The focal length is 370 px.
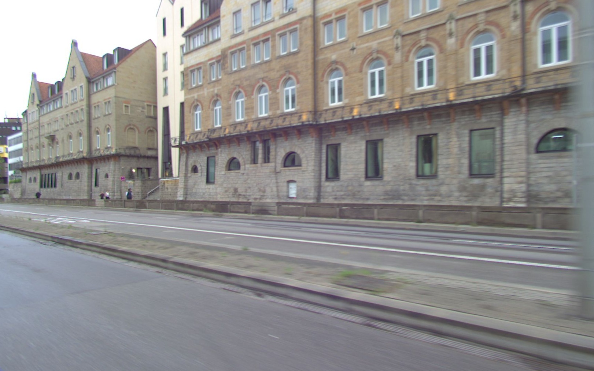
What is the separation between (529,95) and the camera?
54.6 ft

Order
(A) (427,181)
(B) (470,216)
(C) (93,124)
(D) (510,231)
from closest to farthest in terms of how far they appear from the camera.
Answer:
(D) (510,231) → (B) (470,216) → (A) (427,181) → (C) (93,124)

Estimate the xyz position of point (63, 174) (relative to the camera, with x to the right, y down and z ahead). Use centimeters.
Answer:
(-3416, -152, 5197)

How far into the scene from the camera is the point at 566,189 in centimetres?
1627

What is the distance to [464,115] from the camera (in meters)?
19.0

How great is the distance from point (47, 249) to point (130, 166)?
36552 millimetres

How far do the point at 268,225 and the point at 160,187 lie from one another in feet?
77.0

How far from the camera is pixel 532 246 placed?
10576mm

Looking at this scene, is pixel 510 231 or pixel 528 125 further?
pixel 528 125

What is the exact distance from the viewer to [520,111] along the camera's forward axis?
17.3 meters

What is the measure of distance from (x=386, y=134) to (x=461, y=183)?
4914 mm

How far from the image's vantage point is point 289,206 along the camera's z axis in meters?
20.8

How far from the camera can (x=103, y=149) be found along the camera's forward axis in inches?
1780

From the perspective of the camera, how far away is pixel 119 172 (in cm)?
4316

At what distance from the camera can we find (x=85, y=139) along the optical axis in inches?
1858

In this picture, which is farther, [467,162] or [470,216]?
[467,162]

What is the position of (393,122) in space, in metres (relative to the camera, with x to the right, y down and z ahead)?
(5.48, -3.50, 21.30)

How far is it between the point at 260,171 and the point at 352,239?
1546cm

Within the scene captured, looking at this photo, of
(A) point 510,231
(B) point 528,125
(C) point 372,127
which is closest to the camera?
(A) point 510,231

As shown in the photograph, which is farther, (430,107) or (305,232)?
(430,107)

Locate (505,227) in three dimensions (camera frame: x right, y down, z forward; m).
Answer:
(7.85, 1.53, 14.19)

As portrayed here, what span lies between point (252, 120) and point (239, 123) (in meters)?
1.38

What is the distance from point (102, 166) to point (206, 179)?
21580 millimetres
